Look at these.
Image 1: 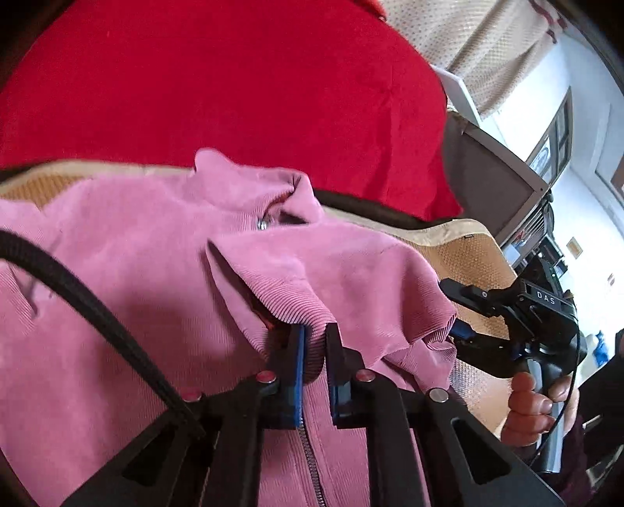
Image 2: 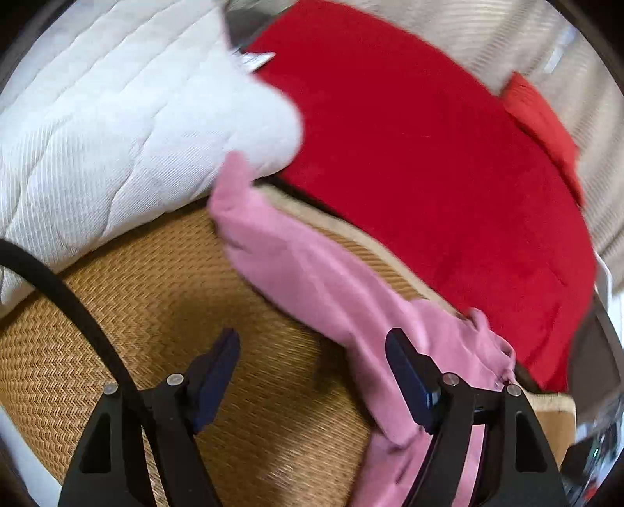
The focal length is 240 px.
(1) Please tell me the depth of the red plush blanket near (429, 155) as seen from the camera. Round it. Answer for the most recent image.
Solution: 38 cm or so.
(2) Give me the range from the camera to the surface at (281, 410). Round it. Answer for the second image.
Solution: Depth: 15 cm.
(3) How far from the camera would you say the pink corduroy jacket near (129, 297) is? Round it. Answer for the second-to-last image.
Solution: Maybe 13 cm.
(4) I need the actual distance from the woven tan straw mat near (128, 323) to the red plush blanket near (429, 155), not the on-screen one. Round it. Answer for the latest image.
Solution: The distance is about 51 cm.
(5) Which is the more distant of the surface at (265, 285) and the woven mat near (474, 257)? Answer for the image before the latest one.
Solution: The woven mat near (474, 257) sits farther back.
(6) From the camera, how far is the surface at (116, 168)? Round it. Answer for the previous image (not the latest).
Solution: The surface at (116, 168) sits about 23 cm away.
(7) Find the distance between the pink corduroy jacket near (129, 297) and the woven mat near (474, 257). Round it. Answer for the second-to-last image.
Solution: Approximately 69 cm.
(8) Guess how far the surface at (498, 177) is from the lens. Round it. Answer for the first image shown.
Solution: Close to 65 cm.
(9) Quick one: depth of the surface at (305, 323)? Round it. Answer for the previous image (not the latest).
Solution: It's about 11 cm away.
